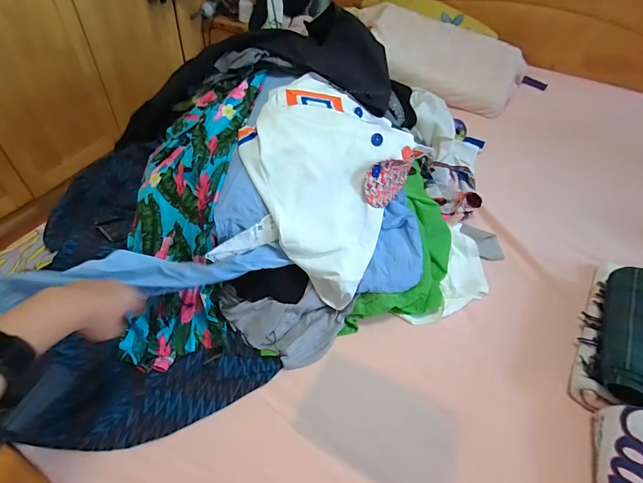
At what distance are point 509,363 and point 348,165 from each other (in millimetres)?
501

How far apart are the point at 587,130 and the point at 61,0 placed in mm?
2102

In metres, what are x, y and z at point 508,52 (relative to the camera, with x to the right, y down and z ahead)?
(0.720, -0.733, 1.461)

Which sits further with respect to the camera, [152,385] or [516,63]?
[516,63]

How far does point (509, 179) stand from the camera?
1.75 m

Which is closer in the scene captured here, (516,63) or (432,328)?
(432,328)

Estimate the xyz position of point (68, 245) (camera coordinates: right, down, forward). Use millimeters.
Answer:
(-493, 9, 669)

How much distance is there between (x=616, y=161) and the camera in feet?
4.83

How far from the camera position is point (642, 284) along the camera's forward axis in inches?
31.38

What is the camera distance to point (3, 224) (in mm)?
1343

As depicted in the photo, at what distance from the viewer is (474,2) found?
160.0 centimetres

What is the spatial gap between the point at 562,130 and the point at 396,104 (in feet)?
3.26

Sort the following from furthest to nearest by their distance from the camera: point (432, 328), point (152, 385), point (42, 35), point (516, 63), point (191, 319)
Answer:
point (516, 63), point (42, 35), point (432, 328), point (191, 319), point (152, 385)

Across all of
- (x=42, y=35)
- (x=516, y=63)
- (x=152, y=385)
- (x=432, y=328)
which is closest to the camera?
(x=152, y=385)

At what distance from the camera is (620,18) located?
4.911 ft

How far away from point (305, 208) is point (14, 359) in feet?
1.53

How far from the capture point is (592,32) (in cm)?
150.6

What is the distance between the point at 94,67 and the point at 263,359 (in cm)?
152.9

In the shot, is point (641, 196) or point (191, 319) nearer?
point (191, 319)

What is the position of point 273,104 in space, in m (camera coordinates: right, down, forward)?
(-0.098, -0.271, 0.714)

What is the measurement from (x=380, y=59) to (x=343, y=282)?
613 millimetres

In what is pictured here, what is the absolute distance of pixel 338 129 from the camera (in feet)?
2.34

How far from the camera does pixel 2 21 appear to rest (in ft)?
3.76
